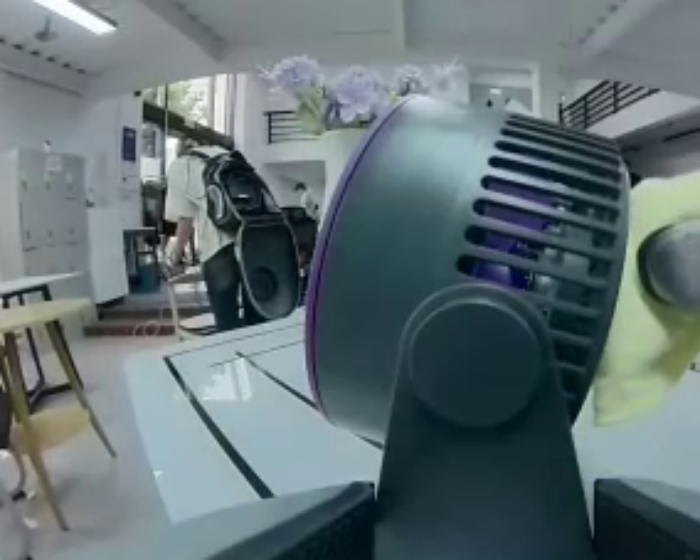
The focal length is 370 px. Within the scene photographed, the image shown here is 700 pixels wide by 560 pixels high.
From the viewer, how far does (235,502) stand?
20.5 centimetres

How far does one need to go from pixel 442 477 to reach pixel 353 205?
0.241ft

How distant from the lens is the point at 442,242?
0.106 meters

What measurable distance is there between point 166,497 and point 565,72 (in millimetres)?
4460

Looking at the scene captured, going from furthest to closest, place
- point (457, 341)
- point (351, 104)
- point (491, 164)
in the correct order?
point (351, 104)
point (491, 164)
point (457, 341)

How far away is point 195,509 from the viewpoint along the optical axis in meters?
0.202

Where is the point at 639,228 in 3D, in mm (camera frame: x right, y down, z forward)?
(90, -18, 93)

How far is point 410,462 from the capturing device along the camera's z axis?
8.5 cm

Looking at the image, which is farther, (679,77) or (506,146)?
(679,77)

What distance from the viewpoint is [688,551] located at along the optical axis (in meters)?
0.036

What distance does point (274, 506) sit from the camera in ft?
0.246

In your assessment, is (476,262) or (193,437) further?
(193,437)

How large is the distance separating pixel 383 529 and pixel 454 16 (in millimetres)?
3858

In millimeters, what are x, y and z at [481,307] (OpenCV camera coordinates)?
(27, 6, 73)

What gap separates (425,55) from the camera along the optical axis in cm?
344.6

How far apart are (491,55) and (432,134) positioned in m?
4.125

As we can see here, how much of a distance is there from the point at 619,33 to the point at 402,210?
12.817 ft

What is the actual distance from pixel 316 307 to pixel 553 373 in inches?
2.52

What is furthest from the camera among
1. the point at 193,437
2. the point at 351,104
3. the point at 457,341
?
the point at 351,104

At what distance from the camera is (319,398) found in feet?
0.371

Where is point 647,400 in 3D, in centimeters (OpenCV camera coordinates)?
(9.1, 3.9, 8.8)

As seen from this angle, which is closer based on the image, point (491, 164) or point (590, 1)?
point (491, 164)

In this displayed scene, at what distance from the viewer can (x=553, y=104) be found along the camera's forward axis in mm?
3350
